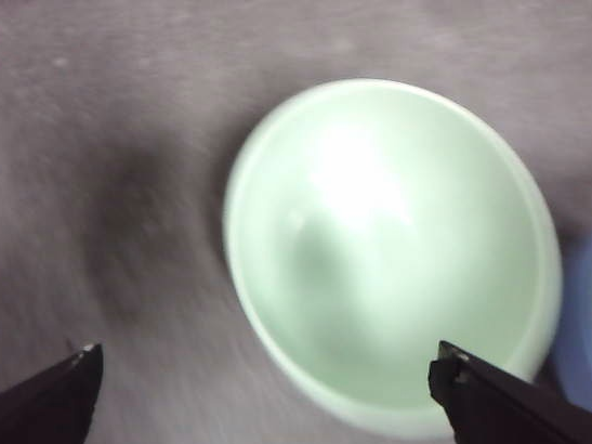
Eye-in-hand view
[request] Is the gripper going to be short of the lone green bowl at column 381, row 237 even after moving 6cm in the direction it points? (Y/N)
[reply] Y
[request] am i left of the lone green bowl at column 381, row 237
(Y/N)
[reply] Y
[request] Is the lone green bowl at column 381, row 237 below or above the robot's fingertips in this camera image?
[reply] above
